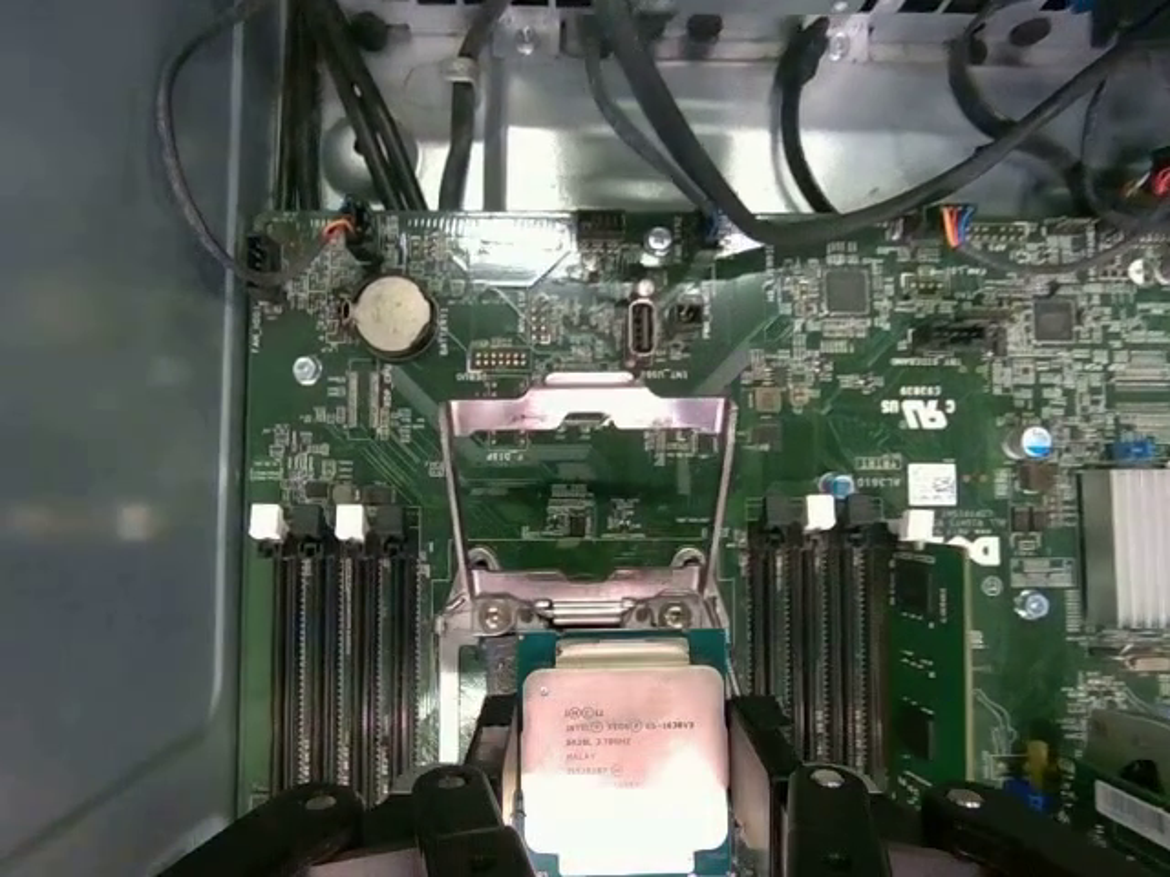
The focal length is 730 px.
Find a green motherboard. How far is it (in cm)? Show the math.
Position in the image: (907, 393)
Endpoints: (246, 509), (1081, 516)
Size in pixels = √((1081 − 246)² + (516 − 509)²) = 835 px
Physical size ≈ 21.9 cm
Distance from the camera = focal length × physical size ÷ size in pixels = 730 × 21.9 ÷ 835 = 19.1 cm
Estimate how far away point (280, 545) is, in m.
0.182
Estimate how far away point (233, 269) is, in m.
0.170
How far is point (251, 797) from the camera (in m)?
0.186
